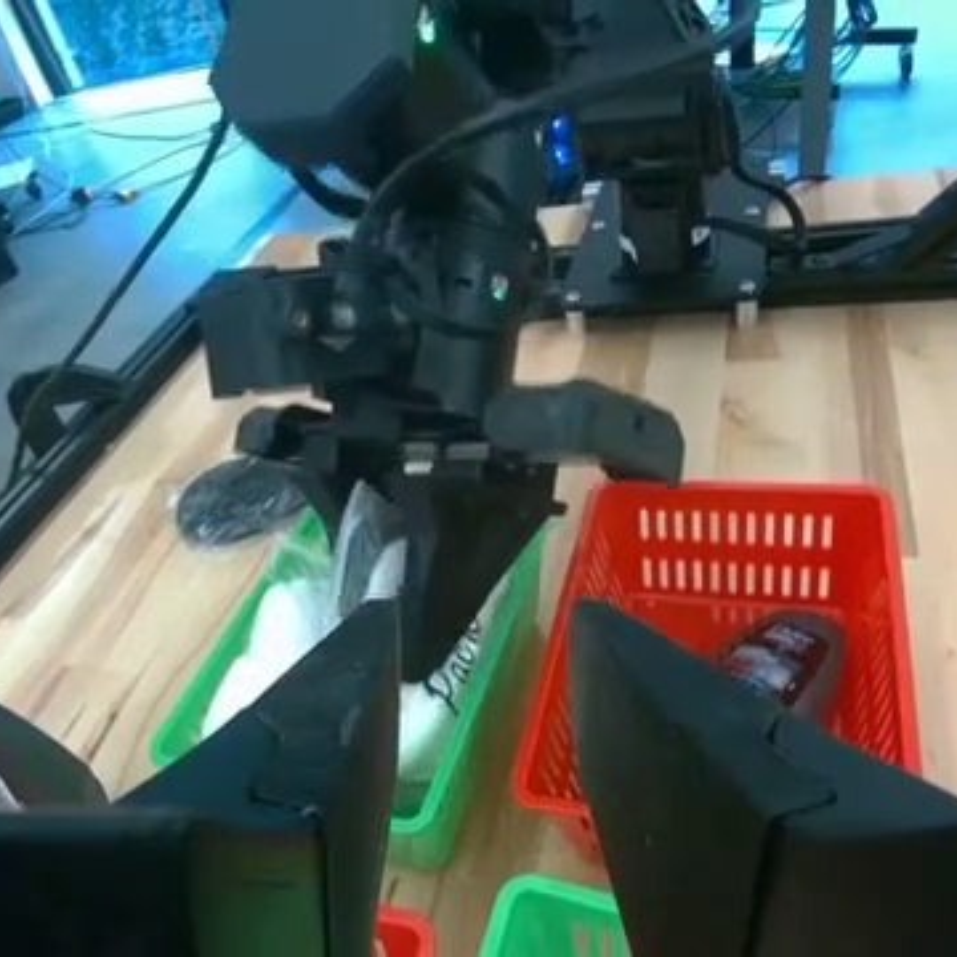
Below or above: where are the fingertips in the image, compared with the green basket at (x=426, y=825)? Above.
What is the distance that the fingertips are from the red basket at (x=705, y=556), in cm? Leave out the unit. 27.6
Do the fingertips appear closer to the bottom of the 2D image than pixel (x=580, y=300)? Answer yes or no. Yes.
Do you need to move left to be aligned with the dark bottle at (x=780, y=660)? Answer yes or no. No.
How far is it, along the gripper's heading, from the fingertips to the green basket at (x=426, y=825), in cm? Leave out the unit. 11.8
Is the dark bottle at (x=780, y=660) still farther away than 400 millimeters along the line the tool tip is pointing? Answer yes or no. No.
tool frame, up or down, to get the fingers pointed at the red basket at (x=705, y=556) down
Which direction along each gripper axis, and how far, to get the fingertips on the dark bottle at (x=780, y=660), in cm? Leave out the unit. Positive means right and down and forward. (11.6, 10.4, 16.6)
